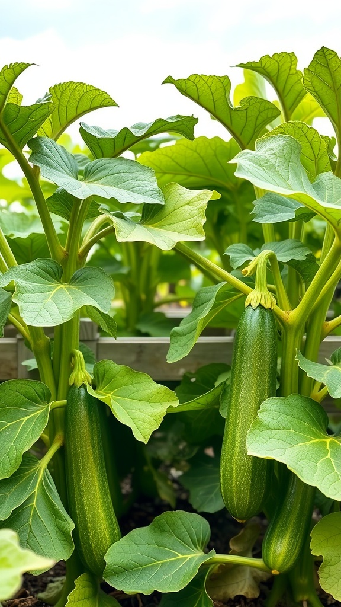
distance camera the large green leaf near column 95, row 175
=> Approximately 826 mm.
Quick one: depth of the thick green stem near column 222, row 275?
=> The depth is 858 mm.
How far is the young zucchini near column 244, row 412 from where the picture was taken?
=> Close to 797 mm.
